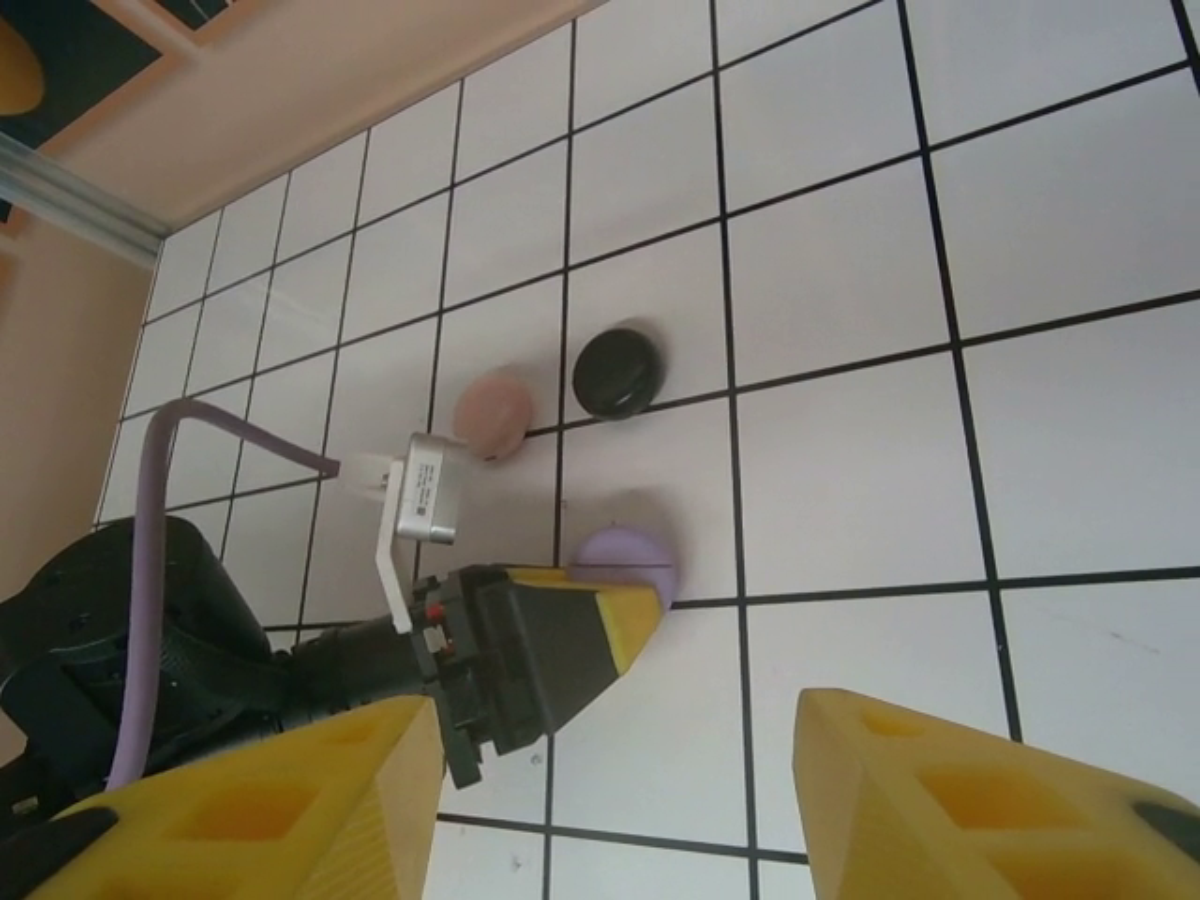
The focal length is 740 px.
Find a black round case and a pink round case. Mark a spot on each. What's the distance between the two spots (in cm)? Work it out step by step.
Black round case: pixel (621, 370), depth ~ 37.2 cm
Pink round case: pixel (497, 409), depth ~ 41.3 cm
Offset in the image plane ~ 7.0 cm
Depth offset = 41.3 - 37.2 = 4.1 cm
Straight-line distance = sqrt(offset in the image plane**2 + depth offset**2) = sqrt(7.0**2 + 4.1**2) = 8.1 cm
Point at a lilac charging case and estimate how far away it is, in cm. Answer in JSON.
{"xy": [625, 555], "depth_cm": 33.2}
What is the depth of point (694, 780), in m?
0.314
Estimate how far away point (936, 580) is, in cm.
28.7
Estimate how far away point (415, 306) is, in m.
0.505
